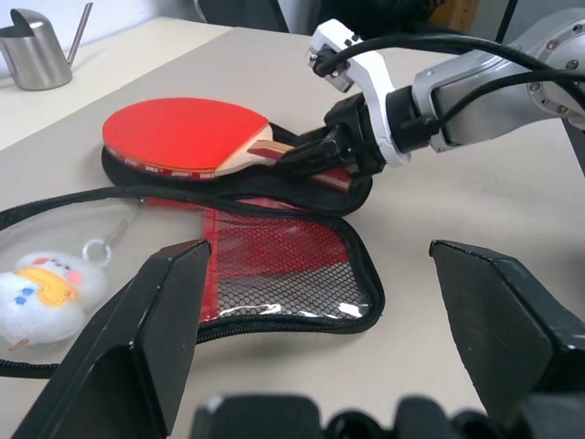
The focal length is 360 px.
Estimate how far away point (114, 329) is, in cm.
6.1
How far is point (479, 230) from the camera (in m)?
0.30
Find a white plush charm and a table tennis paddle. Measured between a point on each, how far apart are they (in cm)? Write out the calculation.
White plush charm: at (49, 292), depth ≈ 20.4 cm
Table tennis paddle: at (216, 153), depth ≈ 33.6 cm
Difference across the image ≈ 12.6 cm
Depth difference = 33.6 - 20.4 = 13.2 cm
Total distance = √(difference across the image² + depth difference²) = √(12.6² + 13.2²) = 18.2 cm
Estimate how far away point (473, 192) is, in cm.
33.9
